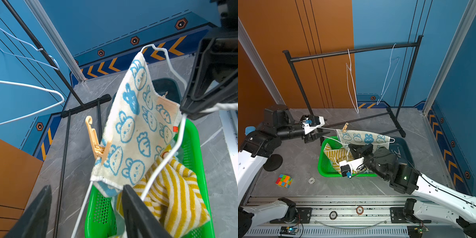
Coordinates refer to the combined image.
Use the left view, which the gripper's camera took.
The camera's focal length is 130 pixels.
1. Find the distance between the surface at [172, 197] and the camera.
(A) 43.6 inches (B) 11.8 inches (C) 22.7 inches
B
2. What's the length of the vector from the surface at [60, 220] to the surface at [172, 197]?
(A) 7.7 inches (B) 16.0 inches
B
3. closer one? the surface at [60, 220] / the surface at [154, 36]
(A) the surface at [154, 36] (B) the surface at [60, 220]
B
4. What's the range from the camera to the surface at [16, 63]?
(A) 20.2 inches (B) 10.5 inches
A
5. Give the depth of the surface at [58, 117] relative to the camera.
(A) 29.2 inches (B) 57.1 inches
A
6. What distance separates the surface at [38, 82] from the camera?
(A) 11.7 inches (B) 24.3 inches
B
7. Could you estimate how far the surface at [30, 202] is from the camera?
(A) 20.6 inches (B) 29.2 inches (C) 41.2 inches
A
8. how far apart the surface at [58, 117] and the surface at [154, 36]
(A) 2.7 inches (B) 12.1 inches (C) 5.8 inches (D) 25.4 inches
D
